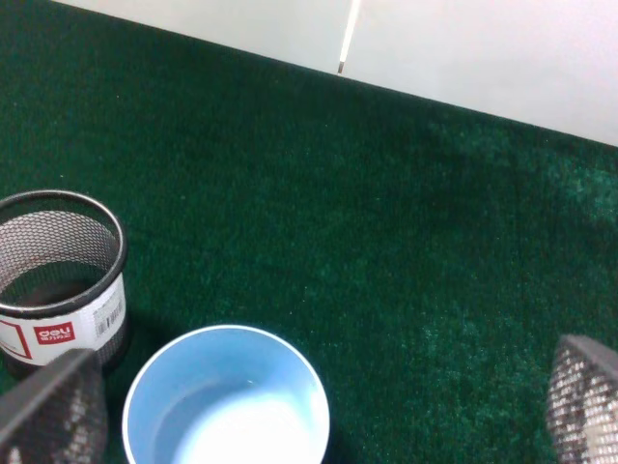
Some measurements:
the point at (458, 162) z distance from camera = 24 inches
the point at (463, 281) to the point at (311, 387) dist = 8 inches
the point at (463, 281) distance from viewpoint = 20 inches
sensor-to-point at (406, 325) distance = 18 inches
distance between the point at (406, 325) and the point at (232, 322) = 5 inches
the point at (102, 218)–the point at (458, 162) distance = 15 inches
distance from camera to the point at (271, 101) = 24 inches
